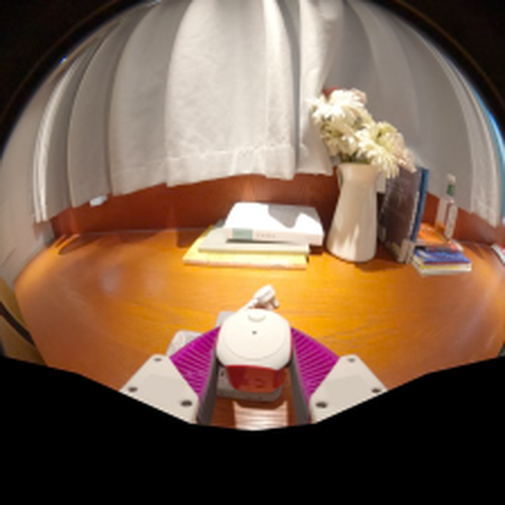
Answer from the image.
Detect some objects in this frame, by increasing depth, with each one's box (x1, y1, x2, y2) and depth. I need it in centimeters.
- gray plastic object: [167, 311, 282, 401]; 22.2 cm
- white vase: [327, 162, 379, 262]; 38.9 cm
- yellow book: [183, 225, 307, 271]; 44.4 cm
- white book: [223, 203, 325, 246]; 45.4 cm
- white book: [198, 221, 309, 255]; 48.1 cm

